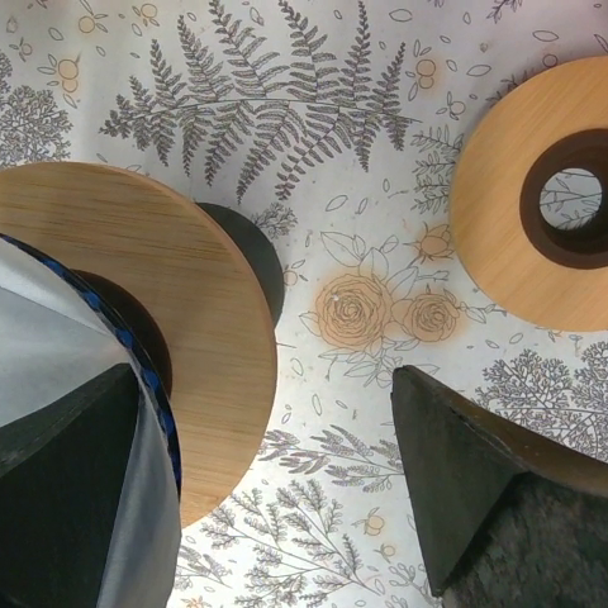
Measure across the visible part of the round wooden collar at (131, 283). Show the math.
True size ≈ 10.0 cm
Edges: (39, 163), (257, 447)
Size in pixels = √((257 − 39)² + (447 − 163)²) = 358 px
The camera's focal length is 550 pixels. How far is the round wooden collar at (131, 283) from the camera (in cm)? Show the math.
Depth = focal length × true size / size in pixels = 550 × 10.0 / 358 = 15.4 cm
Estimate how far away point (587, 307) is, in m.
0.251
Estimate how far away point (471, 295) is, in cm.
28.2
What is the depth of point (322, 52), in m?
0.265
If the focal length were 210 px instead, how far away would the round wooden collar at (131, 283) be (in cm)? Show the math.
Depth = focal length × true size / size in pixels = 210 × 10.0 / 358 = 5.9 cm
